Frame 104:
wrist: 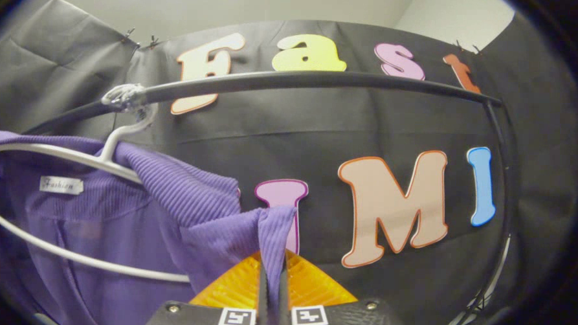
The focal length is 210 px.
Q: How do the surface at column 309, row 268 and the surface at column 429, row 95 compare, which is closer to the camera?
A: the surface at column 309, row 268
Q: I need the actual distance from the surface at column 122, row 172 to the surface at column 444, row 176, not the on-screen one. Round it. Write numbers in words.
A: twenty-seven inches
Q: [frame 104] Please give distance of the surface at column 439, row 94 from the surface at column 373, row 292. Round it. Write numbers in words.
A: twenty inches
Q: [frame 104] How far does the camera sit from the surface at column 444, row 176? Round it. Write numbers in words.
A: nineteen inches
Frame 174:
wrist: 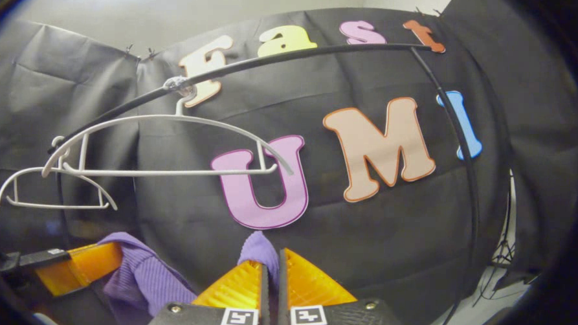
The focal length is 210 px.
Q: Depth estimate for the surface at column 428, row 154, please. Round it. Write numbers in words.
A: twenty-three inches
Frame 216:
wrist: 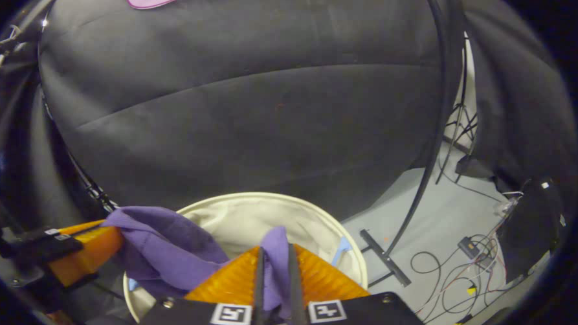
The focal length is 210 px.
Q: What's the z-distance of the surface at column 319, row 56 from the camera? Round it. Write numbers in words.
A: eighteen inches
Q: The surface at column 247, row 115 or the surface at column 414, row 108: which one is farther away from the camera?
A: the surface at column 414, row 108
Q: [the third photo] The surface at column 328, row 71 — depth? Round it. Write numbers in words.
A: nineteen inches
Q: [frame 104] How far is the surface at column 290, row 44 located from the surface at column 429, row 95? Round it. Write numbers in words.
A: twenty-one inches
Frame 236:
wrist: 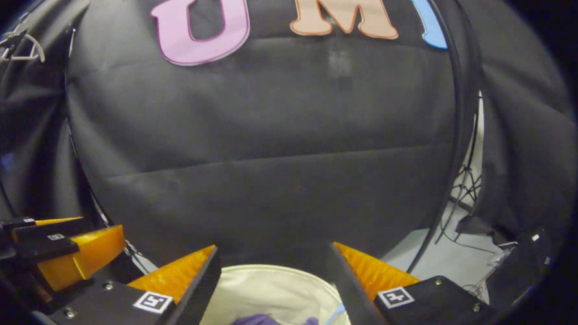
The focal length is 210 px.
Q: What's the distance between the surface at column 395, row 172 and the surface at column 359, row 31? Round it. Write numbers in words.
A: nineteen inches
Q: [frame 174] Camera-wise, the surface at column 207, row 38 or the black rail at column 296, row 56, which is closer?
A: the black rail at column 296, row 56
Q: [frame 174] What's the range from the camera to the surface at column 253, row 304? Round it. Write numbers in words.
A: three inches
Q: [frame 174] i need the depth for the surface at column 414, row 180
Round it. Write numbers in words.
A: twenty-two inches
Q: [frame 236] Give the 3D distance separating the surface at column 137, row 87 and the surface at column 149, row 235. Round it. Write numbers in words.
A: twenty-one inches
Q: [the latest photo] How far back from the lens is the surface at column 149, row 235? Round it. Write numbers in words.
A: twenty-two inches
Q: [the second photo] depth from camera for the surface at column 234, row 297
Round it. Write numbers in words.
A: three inches
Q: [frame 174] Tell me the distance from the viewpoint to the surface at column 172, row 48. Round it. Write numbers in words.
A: thirty-two inches
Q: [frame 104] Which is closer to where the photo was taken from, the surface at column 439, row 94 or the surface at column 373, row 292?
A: the surface at column 439, row 94
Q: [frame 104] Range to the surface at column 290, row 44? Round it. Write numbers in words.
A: twenty-five inches
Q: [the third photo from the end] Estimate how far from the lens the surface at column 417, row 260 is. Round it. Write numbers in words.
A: twenty inches
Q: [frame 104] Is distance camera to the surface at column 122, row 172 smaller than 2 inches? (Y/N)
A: N
